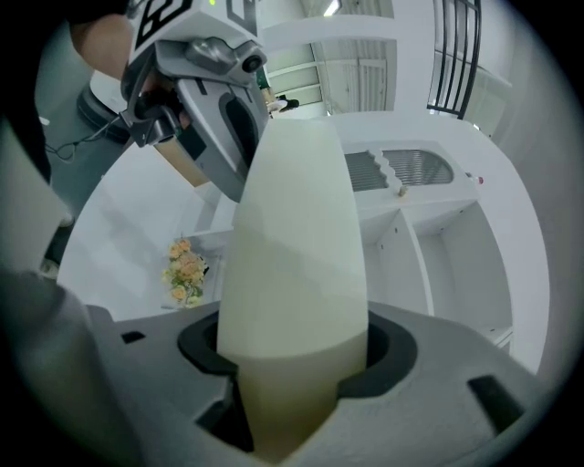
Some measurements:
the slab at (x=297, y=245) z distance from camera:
6.3 centimeters
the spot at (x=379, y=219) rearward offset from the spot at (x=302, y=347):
29.6 centimeters
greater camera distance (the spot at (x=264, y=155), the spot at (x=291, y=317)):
the spot at (x=264, y=155)
